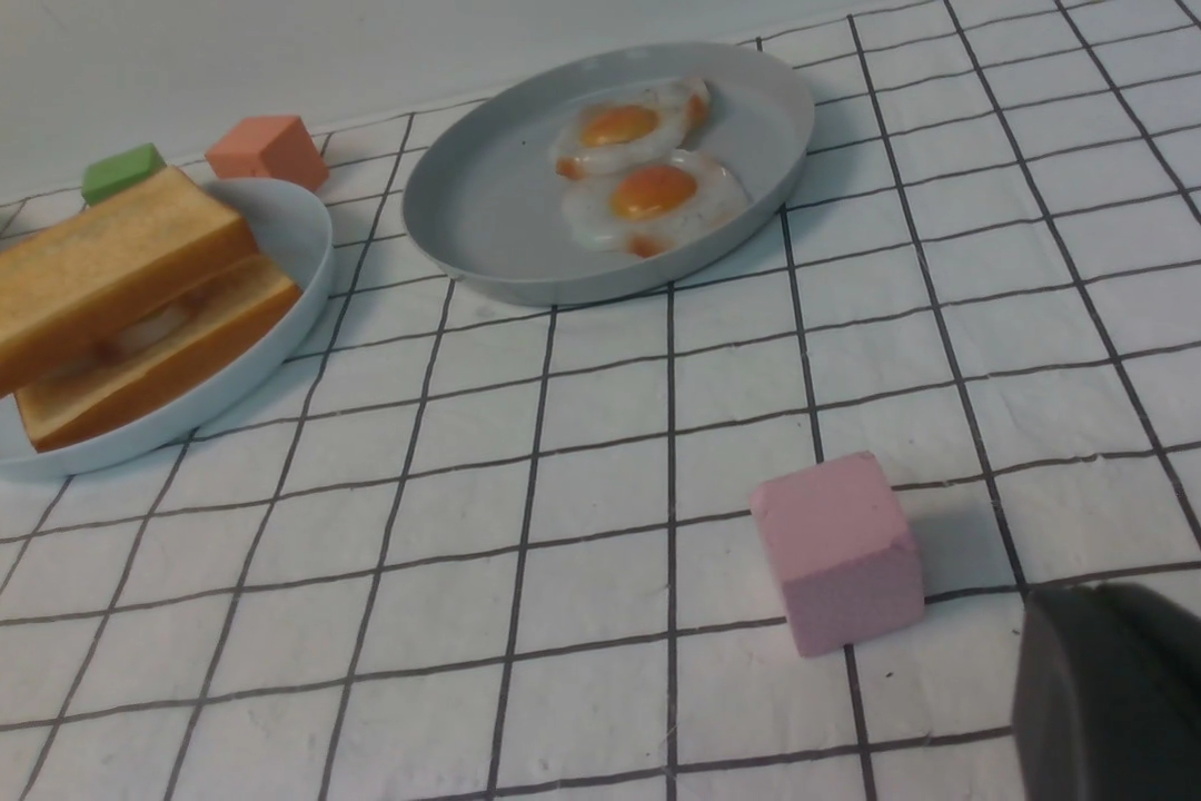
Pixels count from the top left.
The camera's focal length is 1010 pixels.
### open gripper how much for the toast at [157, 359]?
3.5 centimeters, roughly.

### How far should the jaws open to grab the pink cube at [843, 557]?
Looks like 3.5 centimeters.

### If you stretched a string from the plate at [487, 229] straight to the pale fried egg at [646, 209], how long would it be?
Best guess: 7.8 centimeters.

